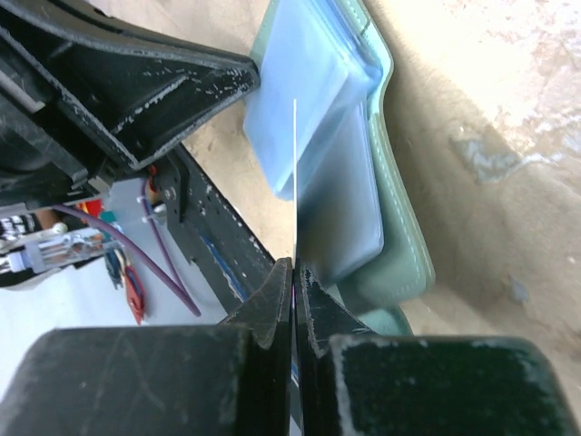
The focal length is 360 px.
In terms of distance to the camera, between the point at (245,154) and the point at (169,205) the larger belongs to the point at (169,205).
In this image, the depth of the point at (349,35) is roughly 5.3 in.
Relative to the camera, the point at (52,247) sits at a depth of 24.5 in.
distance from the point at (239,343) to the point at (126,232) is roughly 27.4 in
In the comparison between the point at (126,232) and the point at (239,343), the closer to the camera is the point at (239,343).
